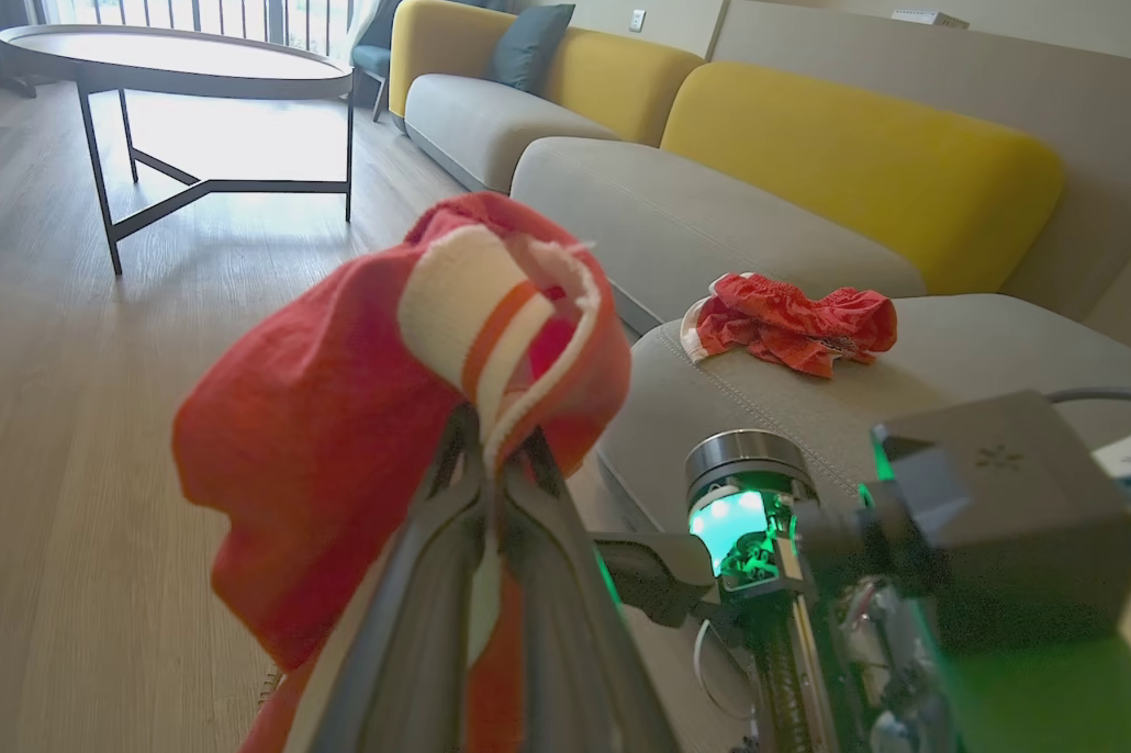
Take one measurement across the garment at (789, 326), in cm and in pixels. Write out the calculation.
Actual size ≈ 9.7 cm
Edges: (785, 363), (794, 287)
Size in pixels = √((794 − 785)² + (363 − 287)²) = 77 px
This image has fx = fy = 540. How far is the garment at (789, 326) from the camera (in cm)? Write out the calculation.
Distance from the camera = focal length × actual size / size in pixels = 540 × 9.7 / 77 = 68.0 cm
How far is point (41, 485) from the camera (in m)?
0.76
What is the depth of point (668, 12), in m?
2.34
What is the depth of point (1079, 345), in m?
0.87
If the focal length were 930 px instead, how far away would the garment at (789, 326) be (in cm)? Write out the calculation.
Distance from the camera = focal length × actual size / size in pixels = 930 × 9.7 / 77 = 117.2 cm
